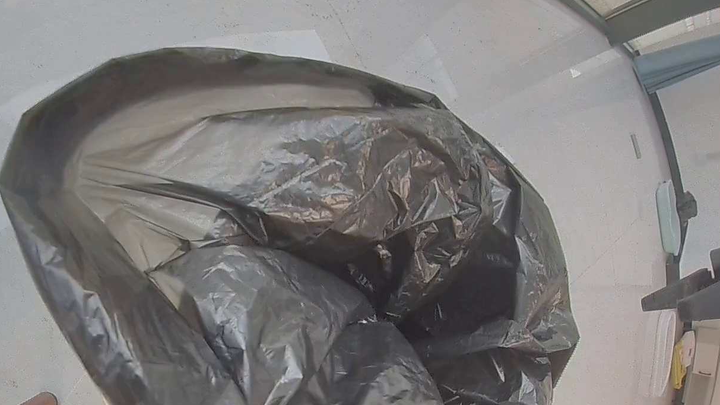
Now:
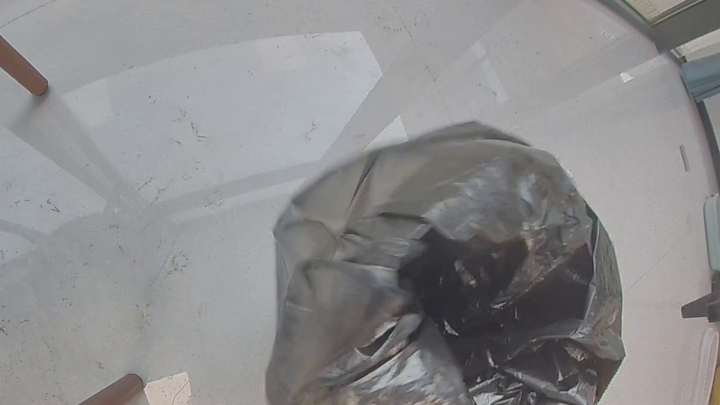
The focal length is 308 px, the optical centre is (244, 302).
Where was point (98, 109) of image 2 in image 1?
[6, 113]
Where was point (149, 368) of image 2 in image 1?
[63, 385]
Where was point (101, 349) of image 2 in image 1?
[14, 367]
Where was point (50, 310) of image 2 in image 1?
out of view
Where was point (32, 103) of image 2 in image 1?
out of view
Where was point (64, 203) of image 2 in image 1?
out of view
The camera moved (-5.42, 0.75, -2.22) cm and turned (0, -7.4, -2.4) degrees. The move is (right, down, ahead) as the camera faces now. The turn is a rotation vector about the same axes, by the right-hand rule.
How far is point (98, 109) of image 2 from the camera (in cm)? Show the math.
Same point in image 1: (6, 113)
Lens distortion: too large to triangulate
Estimated depth ≈ 34.1 cm
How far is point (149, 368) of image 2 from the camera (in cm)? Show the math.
Same point in image 1: (63, 385)
Lens distortion: too large to triangulate
Estimated depth ≈ 36.7 cm
